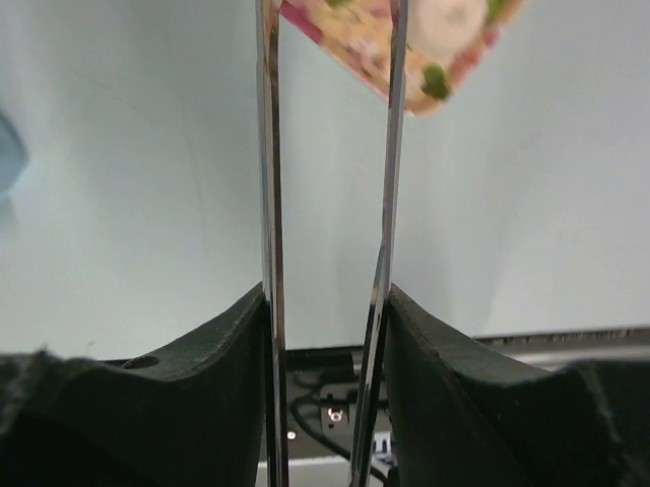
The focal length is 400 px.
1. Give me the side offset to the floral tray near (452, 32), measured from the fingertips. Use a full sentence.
In the left-right direction, the floral tray is displaced from the claw by 78 mm to the right.
